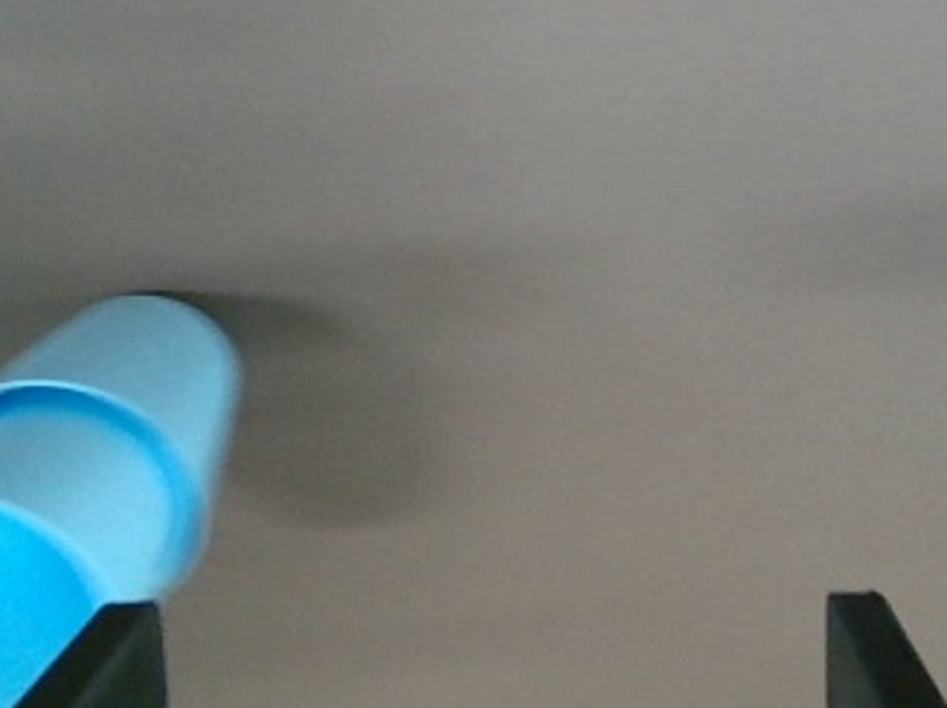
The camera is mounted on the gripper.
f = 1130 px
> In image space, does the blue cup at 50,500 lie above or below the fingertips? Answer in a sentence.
In the camera image, the blue cup at 50,500 is above the fingertips.
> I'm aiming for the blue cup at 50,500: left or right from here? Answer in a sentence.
To grasp the blue cup at 50,500, the jaws have to slide left.
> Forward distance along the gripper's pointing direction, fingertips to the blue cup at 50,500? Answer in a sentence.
The gripper's remaining advance to be level with the blue cup at 50,500 is 3.5 in.
